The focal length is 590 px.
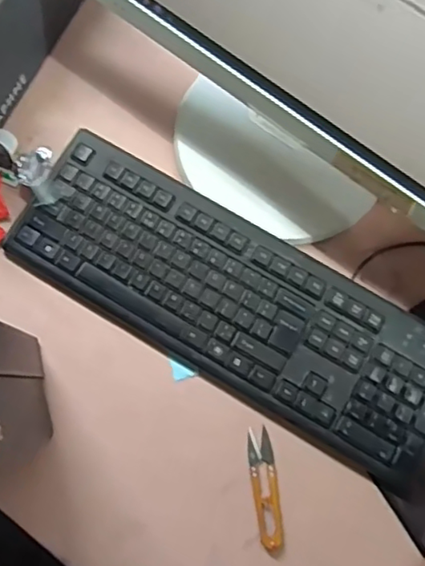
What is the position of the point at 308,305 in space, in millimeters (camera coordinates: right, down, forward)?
(90, 21, 571)

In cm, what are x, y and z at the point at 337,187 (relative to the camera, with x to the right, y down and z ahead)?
(13.3, -10.1, 63.9)

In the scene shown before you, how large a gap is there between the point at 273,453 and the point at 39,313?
25.6 centimetres

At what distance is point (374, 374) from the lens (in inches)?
22.10

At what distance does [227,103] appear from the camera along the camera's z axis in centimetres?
64.6

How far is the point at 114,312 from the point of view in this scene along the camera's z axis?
56.1 cm

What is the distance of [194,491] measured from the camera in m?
0.553

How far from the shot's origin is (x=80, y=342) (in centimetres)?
55.9

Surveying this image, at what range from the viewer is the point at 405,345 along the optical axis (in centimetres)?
57.3

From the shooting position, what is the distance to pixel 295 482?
21.84 inches

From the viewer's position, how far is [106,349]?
0.559 m

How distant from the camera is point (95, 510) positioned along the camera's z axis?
542mm

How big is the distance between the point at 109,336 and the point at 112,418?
7.7cm

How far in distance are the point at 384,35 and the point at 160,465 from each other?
0.407 metres

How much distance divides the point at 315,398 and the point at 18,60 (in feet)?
1.454

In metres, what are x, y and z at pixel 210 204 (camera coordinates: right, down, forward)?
(-0.002, -0.078, 0.588)

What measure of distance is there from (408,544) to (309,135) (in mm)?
371

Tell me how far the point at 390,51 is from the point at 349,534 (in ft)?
1.344
